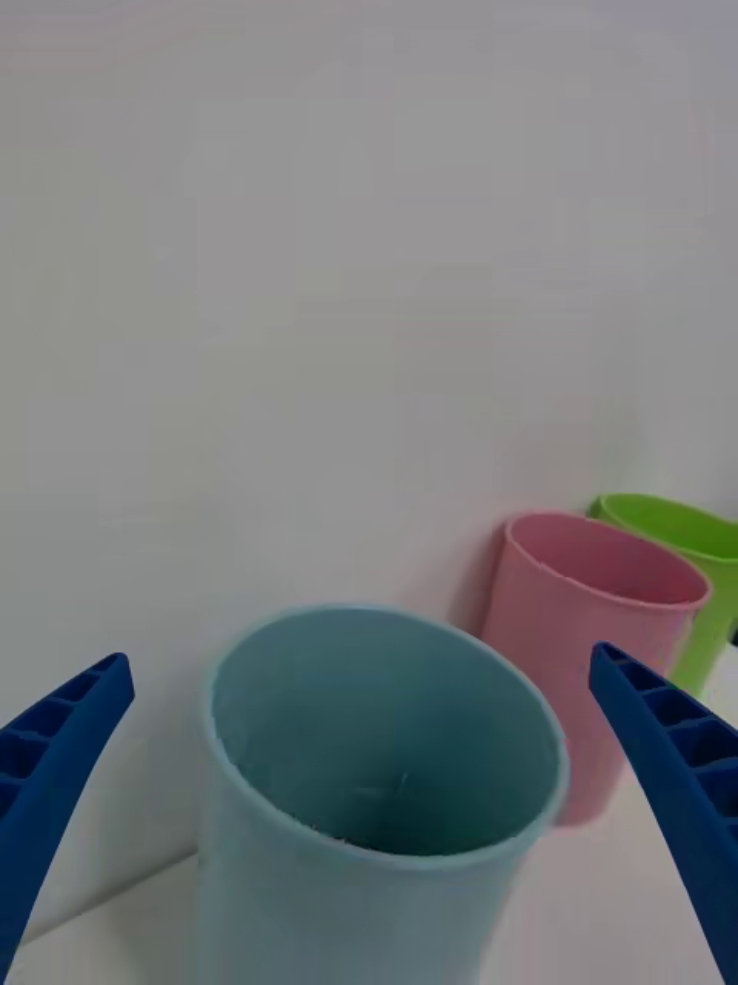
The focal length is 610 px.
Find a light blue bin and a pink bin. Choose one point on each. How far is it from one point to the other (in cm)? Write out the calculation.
Light blue bin: pixel (371, 862), depth ≈ 20.4 cm
Pink bin: pixel (591, 616), depth ≈ 43.6 cm
Difference in the image plane ≈ 16.5 cm
Depth difference = 43.6 - 20.4 = 23.2 cm
Straight-line distance = sqrt(difference in the image plane^2 + depth difference^2) = sqrt(16.5^2 + 23.2^2) = 28.5 cm
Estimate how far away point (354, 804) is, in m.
0.398
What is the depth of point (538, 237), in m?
0.442
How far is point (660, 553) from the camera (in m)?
0.535
